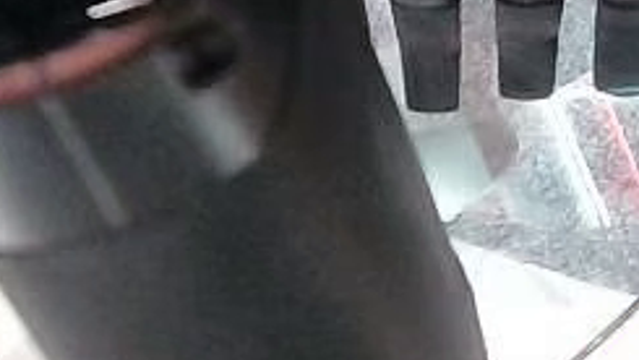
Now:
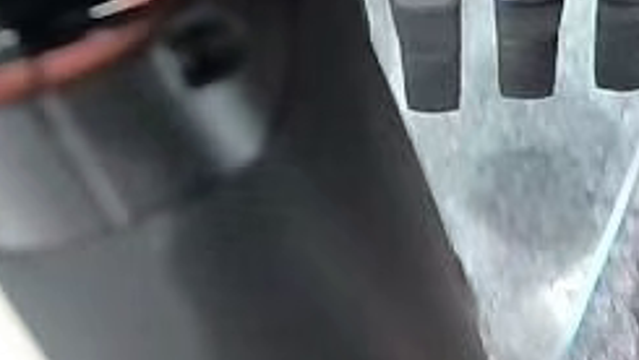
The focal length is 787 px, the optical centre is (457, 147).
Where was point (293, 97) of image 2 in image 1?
on the gripper
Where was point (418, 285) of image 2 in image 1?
on the gripper
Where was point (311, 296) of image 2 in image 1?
on the gripper
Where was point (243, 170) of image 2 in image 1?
on the gripper
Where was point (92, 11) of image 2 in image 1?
on the gripper
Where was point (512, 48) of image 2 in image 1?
on the gripper
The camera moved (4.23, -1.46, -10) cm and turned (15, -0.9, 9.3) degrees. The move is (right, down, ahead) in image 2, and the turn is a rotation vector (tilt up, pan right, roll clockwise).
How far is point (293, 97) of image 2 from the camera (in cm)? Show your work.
Match in image 1: it moves with the camera, so can't triangulate
Depth by eye ≈ 6.9 cm
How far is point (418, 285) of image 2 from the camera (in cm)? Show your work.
Match in image 1: it moves with the camera, so can't triangulate
Depth by eye ≈ 8.6 cm
